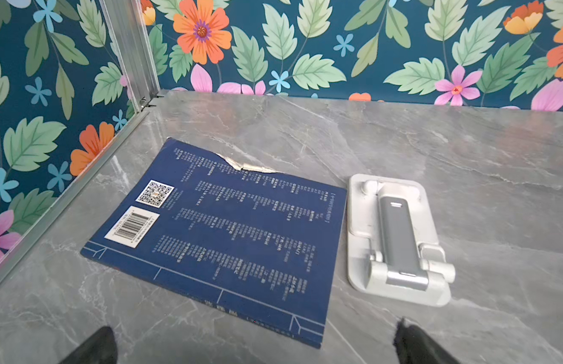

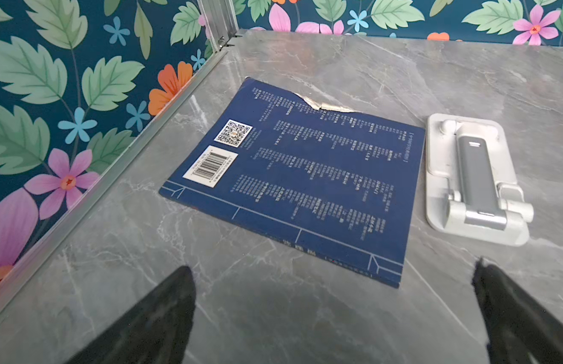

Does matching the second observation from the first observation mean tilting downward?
Yes
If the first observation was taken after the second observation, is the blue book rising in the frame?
No
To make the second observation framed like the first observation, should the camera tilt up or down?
Up
